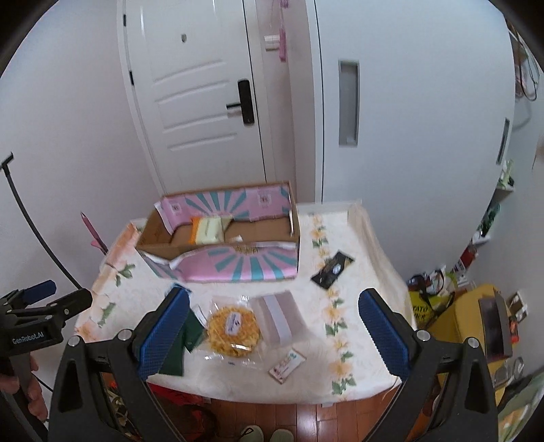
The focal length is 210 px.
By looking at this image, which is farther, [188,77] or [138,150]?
[138,150]

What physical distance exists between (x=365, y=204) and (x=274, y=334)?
42.2cm

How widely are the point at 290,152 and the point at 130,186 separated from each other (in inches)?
40.63

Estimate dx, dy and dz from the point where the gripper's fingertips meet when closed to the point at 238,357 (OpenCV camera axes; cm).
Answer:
(-5.2, 15.0, 13.9)

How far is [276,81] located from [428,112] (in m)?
0.861

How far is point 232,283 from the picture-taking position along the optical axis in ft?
1.269

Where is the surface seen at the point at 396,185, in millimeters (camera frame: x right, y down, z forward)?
(335, -127, 483)

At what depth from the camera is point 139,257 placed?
46.4 centimetres

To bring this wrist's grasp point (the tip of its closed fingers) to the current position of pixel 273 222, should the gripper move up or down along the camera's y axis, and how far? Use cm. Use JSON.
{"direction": "up", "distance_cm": 5.9}

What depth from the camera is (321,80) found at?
327 millimetres

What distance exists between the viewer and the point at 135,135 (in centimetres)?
103.8

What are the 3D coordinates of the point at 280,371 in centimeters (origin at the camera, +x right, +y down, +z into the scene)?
(1.2, 20.2, 25.3)

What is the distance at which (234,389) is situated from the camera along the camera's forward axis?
0.235 m

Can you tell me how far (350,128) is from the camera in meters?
0.393

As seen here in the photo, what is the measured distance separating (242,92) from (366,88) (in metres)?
0.857

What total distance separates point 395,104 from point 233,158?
3.444 feet

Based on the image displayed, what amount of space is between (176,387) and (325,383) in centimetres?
22.6

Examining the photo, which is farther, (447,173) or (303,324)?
(447,173)

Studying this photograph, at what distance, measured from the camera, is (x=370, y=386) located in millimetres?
213

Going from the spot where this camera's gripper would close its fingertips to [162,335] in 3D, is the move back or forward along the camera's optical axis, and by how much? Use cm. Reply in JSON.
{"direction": "back", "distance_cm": 5.6}

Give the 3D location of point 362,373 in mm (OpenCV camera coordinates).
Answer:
(131, 206, 233)

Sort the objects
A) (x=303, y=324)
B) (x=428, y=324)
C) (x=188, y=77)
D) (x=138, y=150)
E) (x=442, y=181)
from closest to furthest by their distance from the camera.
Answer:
(x=303, y=324) → (x=442, y=181) → (x=428, y=324) → (x=188, y=77) → (x=138, y=150)

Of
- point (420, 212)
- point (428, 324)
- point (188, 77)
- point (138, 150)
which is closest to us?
point (420, 212)

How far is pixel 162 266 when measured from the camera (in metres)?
0.374

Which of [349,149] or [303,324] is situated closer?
[303,324]

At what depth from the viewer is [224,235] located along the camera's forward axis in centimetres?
45.6

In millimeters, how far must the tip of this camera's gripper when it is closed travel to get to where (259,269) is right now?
250
